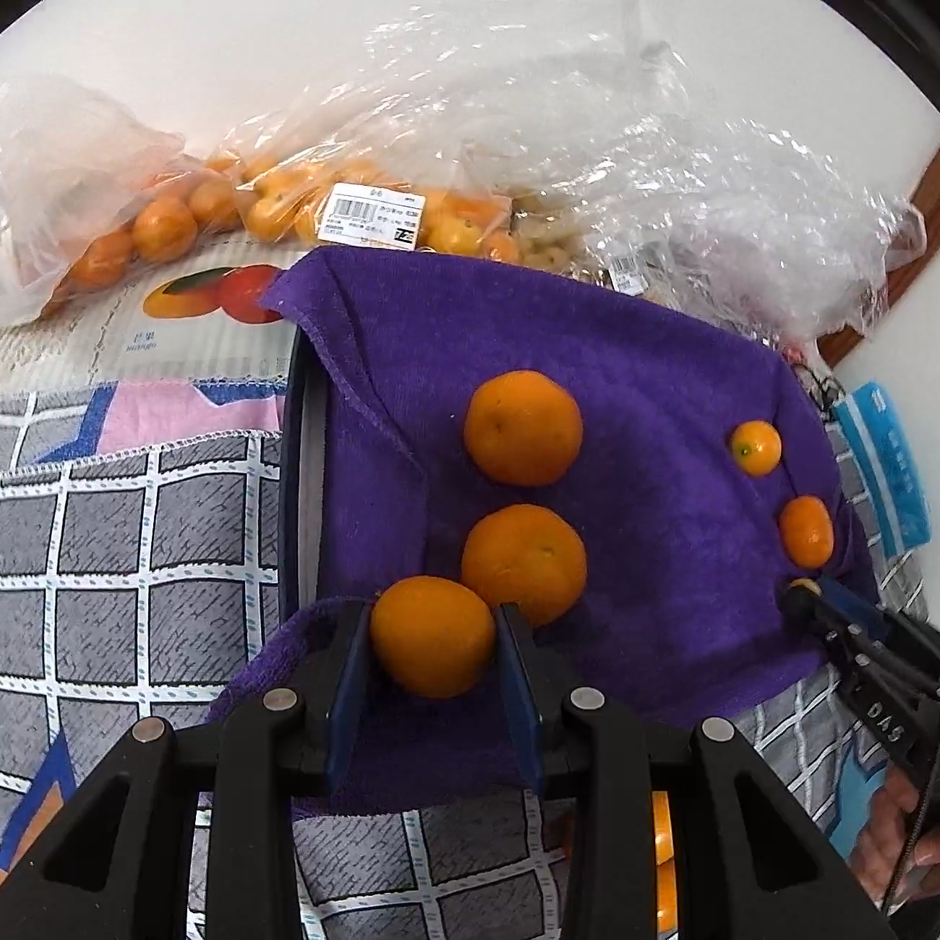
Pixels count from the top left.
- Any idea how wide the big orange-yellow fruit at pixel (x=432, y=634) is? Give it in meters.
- 0.032 meters.
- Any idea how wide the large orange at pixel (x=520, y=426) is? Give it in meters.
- 0.043 meters.
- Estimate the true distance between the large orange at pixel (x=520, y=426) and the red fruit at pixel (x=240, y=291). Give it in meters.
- 0.160 meters.
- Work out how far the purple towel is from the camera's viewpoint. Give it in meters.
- 0.164 meters.
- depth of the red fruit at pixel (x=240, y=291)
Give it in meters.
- 0.195 meters.
